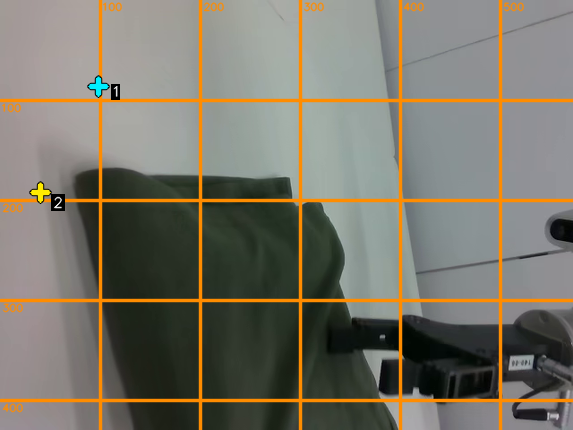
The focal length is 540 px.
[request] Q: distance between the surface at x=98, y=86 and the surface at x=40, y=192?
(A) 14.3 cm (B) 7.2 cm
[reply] B
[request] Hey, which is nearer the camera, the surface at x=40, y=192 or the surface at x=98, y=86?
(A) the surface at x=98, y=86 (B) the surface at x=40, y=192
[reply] B
